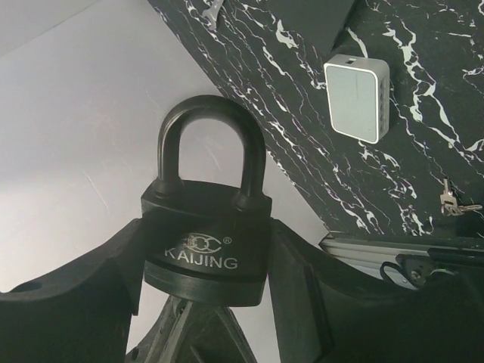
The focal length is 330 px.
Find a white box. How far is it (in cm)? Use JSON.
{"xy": [355, 98], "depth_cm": 38.7}
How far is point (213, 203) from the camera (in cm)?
13.5
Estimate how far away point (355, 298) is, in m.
0.058
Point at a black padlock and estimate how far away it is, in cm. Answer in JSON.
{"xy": [206, 219], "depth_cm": 12.8}
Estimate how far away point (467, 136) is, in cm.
33.3
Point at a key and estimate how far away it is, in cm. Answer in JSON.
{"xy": [448, 200], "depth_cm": 40.0}
